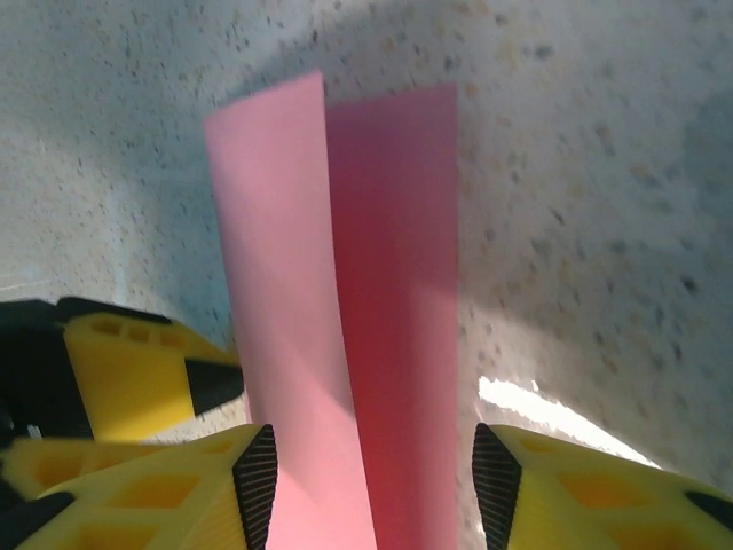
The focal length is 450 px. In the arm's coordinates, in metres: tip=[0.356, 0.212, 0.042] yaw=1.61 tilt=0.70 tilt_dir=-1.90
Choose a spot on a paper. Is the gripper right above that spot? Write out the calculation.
Paper: at (385, 199)
Spot straight below the gripper: (453, 386)
Error right in the image ≈ -0.022 m
Error up in the image ≈ 0.048 m
Image right, in the arm's axes = (cos(yaw), sin(yaw)) = (cos(1.61), sin(1.61)) = (-0.039, 0.999)
Image up, in the arm's axes = (-sin(yaw), cos(yaw)) = (-0.999, -0.039)
Move = error right · image right + error up · image up = -0.022 · (-0.039, 0.999) + 0.048 · (-0.999, -0.039) = (-0.047, -0.024) m
Target = tip + move = (0.356, 0.212) + (-0.047, -0.024) = (0.309, 0.188) m
Distance to move = √((-0.047)² + (-0.024)²) = 0.053 m
Lined up (within 0.02 m)? 0.053 ≥ 0.02, so no
